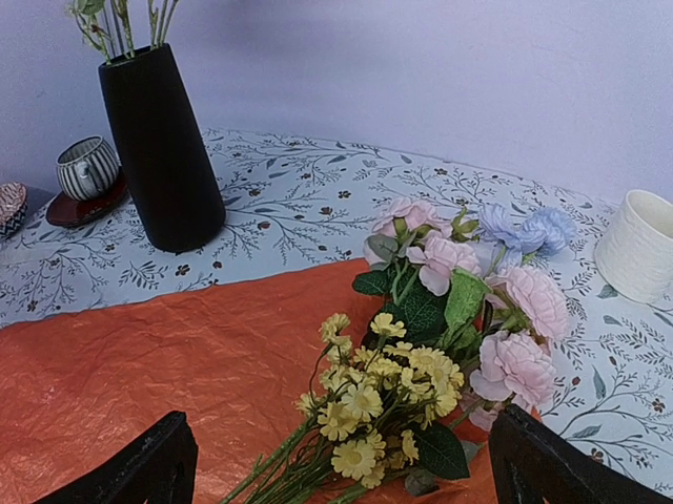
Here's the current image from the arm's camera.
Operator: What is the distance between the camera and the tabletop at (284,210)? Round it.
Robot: Around 42 cm.
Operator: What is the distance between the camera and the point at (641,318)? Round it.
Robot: Around 27 cm.
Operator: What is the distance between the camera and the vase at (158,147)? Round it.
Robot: Around 29 cm.
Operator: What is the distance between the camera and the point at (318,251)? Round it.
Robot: Around 37 cm.
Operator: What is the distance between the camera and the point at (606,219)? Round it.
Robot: Around 39 cm.
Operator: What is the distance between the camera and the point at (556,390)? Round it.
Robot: Around 23 cm.
